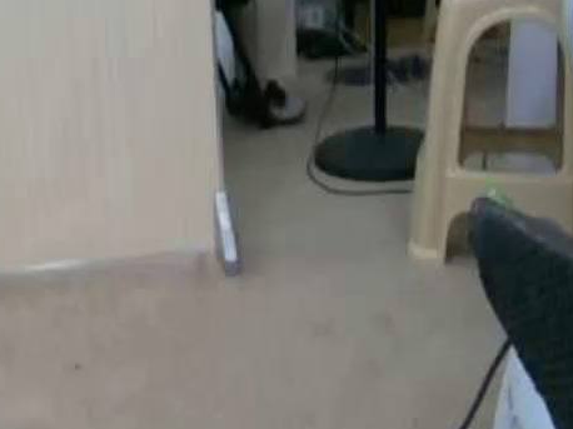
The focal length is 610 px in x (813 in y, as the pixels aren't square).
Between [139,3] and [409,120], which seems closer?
[139,3]

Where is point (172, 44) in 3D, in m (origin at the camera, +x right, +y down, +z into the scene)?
(-0.244, -0.271, 1.275)

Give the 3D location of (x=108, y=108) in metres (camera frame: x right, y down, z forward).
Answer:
(-0.383, -0.173, 1.269)

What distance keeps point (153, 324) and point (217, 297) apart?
142 millimetres

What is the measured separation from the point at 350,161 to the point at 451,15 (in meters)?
0.592

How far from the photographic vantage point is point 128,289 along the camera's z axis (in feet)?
4.023

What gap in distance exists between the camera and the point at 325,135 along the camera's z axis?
2125 millimetres

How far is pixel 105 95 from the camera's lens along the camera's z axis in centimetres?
126.2

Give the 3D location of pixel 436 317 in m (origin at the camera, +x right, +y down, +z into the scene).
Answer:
(0.255, 0.136, 1.137)

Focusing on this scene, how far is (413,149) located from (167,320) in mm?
950

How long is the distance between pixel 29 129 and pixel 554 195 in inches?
41.29

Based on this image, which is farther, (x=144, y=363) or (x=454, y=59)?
(x=454, y=59)

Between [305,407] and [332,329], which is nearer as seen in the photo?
[305,407]

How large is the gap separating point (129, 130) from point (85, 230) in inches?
7.79

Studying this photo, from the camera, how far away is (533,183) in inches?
48.96

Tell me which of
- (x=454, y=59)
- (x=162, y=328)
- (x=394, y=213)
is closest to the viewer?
(x=162, y=328)

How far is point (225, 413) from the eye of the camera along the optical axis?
901 mm

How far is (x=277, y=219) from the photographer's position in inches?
60.21

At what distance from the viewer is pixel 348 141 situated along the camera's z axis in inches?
75.57

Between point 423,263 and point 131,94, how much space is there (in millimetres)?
663

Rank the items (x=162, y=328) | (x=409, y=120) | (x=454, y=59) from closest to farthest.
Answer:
1. (x=162, y=328)
2. (x=454, y=59)
3. (x=409, y=120)

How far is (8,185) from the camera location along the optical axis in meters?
1.253

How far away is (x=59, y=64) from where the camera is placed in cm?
122.7
